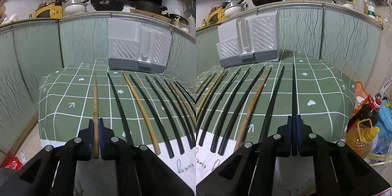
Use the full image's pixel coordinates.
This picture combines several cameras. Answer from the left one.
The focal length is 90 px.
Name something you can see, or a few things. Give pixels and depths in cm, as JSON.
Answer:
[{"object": "green grid-pattern cloth", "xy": [71, 96], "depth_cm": 18.8}, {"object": "white-and-grey slotted plastic utensil holder", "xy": [137, 50], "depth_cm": 25.6}, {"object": "brown bamboo chopstick", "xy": [95, 96], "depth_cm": 17.8}]

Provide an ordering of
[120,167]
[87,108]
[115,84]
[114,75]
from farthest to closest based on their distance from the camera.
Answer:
[114,75], [115,84], [87,108], [120,167]

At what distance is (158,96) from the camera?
0.630ft

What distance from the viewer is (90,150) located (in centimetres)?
6.7

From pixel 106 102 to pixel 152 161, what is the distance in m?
0.137

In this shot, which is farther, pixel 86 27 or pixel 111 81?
pixel 86 27

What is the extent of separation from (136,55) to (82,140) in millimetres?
300

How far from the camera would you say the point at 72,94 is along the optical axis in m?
0.195

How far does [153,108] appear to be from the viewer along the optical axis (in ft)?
0.538

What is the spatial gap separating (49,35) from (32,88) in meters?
0.448

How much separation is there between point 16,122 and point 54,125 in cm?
55.2

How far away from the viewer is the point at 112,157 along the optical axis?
0.063 meters

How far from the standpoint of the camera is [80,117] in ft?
0.483

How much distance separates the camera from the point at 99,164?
91mm

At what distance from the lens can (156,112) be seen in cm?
15.6

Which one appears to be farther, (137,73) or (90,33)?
(90,33)

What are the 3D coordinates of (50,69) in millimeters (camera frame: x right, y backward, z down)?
(-398, -675, -241)

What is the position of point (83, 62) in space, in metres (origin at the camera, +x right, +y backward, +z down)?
(-0.058, -0.349, -0.141)
